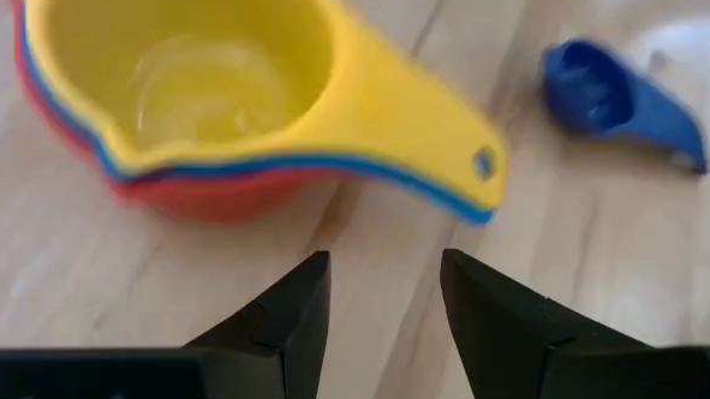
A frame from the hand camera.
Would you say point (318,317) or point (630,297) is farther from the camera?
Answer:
point (630,297)
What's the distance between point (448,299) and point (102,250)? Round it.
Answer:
11 centimetres
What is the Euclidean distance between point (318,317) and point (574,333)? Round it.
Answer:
5 centimetres
